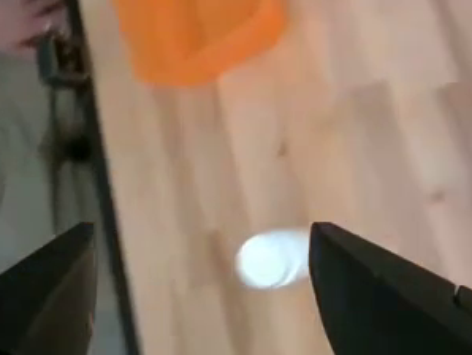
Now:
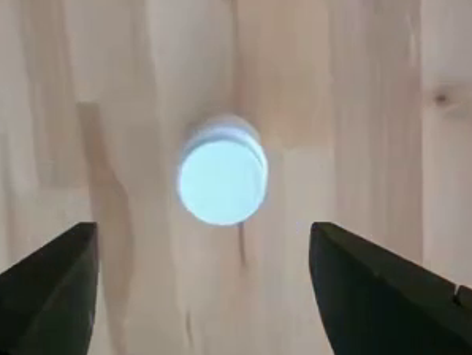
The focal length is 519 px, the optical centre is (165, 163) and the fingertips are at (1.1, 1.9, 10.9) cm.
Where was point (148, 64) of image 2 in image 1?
[243, 202]
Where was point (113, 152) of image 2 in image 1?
[229, 259]
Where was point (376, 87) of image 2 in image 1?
[389, 198]
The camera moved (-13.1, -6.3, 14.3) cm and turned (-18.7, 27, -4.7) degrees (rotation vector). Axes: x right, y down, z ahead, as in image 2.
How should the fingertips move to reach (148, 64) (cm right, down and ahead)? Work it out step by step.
Same point in image 1: (243, 202)
Lens distortion: small
With the camera's turn undone = (243, 202) rotated by (18.7, -27, 4.7) degrees = (-8, 20)
Parallax in x = -8 − 148 = -156 px
Pixels from centre = -8 − 165 = -173 px
Depth = (focal length × move right − pixels from centre × move ahead) ÷ parallax = (519 × (-13.1) − (-173) × 14.3) ÷ (-156) = (-6798.9 − (-2473.9)) ÷ (-156) = -4325 ÷ (-156) = 27.7 cm
Right of the camera = (x − centre x) × depth ÷ focal length = (148 − 165) × 27.7 ÷ 519 = -0.9 cm
Down from the camera = (y − centre y) × depth ÷ focal length = (64 − 163) × 27.7 ÷ 519 = -5.3 cm
From the fingertips = (right, down, depth) − fingertips = (-0.9, -5.3, 27.7) − (1.1, 1.9, 10.9) = (-2.0, -7.2, 16.8) cm
Is that point where the fingertips would close? no
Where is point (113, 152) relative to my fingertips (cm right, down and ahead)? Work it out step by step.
Same point in image 1: (229, 259)
Lens distortion: small
With the camera's turn undone = (229, 259) rotated by (18.7, -27, 4.7) degrees = (-27, 80)
Parallax in x = -27 − 113 = -140 px
Pixels from centre = -27 − 165 = -192 px
Depth = (focal length × move right − pixels from centre × move ahead) ÷ parallax = (519 × (-13.1) − (-192) × 14.3) ÷ (-140) = (-6798.9 − (-2745.6)) ÷ (-140) = -4053.3 ÷ (-140) = 29.0 cm
Right of the camera = (x − centre x) × depth ÷ focal length = (113 − 165) × 29.0 ÷ 519 = -2.9 cm
Down from the camera = (y − centre y) × depth ÷ focal length = (152 − 163) × 29.0 ÷ 519 = -0.6 cm
From the fingertips = (right, down, depth) − fingertips = (-2.9, -0.6, 29.0) − (1.1, 1.9, 10.9) = (-4.0, -2.5, 18.1) cm
Is that point where the fingertips would close? no
